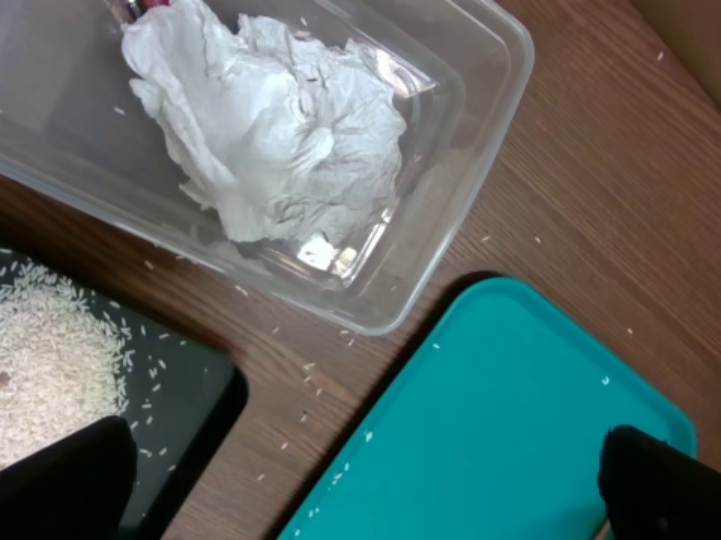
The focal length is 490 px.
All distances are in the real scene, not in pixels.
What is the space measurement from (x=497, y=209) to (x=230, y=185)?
0.673 feet

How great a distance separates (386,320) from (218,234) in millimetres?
134

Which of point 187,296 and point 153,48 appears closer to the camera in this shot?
point 153,48

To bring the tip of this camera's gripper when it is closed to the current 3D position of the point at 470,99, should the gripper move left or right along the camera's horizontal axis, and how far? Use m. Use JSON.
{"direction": "right", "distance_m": 0.075}

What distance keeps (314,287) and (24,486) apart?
28.9 cm

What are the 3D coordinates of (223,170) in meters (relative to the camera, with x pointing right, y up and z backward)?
(-0.081, 0.059, -0.290)

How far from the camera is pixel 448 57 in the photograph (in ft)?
1.07

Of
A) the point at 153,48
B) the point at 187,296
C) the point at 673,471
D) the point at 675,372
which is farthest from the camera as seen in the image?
the point at 675,372

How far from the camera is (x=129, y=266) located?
0.33m

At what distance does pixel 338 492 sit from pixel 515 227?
0.25m

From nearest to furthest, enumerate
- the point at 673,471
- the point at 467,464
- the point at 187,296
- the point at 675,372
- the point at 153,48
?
the point at 673,471, the point at 153,48, the point at 187,296, the point at 467,464, the point at 675,372

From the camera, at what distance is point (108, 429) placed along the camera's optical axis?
8.8cm

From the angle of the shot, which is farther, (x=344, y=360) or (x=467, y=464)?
(x=467, y=464)

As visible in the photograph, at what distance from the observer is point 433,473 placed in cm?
40.2

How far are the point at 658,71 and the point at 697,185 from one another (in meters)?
0.11

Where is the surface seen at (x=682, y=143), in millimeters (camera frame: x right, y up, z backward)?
(277, 109, -411)

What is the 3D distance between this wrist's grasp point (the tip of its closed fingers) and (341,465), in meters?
0.31

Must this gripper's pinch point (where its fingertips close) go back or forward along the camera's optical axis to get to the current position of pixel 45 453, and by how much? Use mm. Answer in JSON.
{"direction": "back", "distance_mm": 21}

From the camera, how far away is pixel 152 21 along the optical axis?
0.840ft

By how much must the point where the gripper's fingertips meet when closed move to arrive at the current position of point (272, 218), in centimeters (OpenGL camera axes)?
(-5.7, 6.7, -22.2)

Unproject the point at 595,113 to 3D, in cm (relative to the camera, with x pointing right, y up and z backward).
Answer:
(19.0, 12.6, -38.7)

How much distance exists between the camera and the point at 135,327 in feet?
1.08

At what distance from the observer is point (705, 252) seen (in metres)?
0.43

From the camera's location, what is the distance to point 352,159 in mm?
328

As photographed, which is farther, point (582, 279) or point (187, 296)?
point (582, 279)

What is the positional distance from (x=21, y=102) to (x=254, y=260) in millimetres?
167

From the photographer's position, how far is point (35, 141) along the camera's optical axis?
29.9 cm
